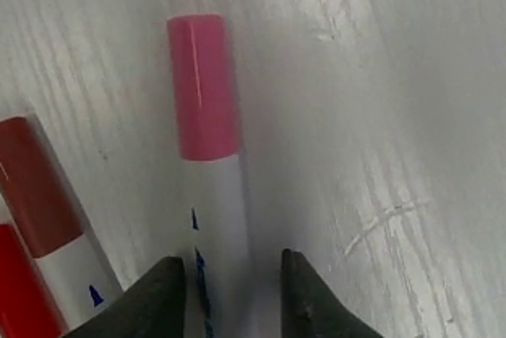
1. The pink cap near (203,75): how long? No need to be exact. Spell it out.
three centimetres
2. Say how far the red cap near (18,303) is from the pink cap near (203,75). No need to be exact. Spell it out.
seven centimetres
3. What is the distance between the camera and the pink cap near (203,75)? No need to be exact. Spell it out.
fourteen centimetres
